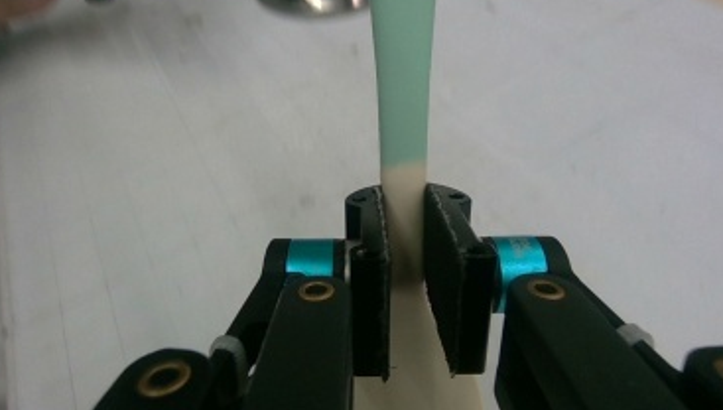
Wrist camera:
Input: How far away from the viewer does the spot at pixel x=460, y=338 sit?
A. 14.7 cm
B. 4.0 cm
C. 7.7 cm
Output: C. 7.7 cm
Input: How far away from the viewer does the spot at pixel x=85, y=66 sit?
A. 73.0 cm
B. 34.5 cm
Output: B. 34.5 cm
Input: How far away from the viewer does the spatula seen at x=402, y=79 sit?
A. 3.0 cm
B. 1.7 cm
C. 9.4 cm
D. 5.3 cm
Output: C. 9.4 cm
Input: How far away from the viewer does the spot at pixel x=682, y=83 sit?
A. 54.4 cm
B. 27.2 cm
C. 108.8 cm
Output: B. 27.2 cm
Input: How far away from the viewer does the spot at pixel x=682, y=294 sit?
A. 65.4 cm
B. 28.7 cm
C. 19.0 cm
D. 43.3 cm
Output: C. 19.0 cm
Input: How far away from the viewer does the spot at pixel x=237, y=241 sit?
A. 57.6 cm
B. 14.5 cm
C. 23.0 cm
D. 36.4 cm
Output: C. 23.0 cm
